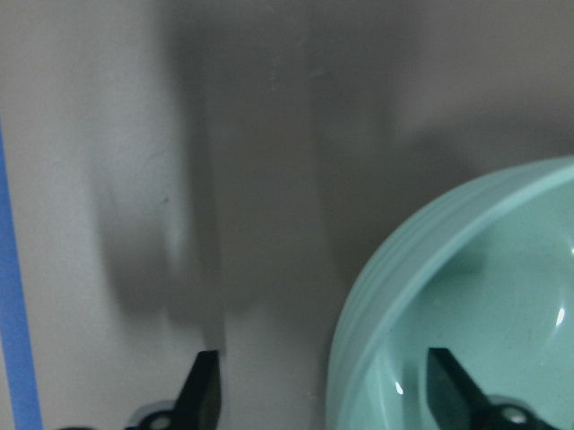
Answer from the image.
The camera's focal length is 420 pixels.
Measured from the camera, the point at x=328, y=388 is 6.5 inches away.
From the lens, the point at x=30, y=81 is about 5.5 inches away.
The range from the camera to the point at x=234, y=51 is 5.7 inches.
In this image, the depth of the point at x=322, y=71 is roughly 6.0 inches.
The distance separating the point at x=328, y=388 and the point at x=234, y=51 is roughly 5.2 inches.
